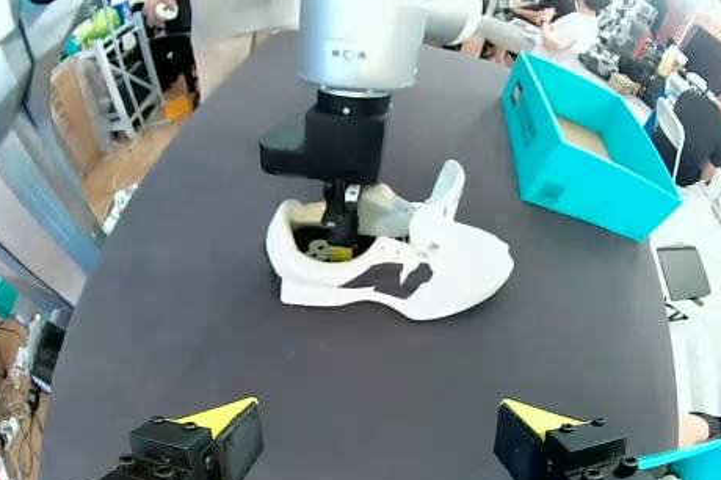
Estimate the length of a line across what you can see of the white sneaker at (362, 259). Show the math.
Physical size ≈ 24.1 cm
Opposite edges: (282, 279), (483, 230)
Size in the image = √((483 - 282)² + (279 - 230)²) = 207 px
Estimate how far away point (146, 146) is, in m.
1.49
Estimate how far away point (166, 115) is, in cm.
161.1
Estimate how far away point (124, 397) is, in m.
0.29
